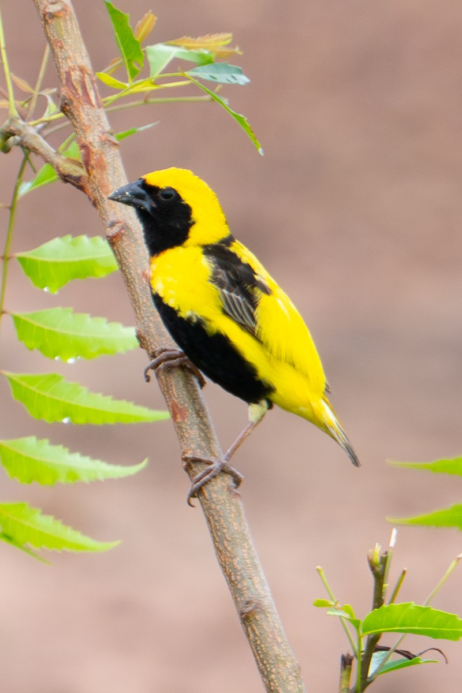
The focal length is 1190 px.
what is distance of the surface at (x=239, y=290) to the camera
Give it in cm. 41.3 cm
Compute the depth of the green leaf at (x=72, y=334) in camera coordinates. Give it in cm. 36.5 cm
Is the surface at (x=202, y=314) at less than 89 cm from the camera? yes
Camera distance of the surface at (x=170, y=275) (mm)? 408 mm
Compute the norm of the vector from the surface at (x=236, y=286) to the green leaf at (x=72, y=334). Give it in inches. 2.8 in
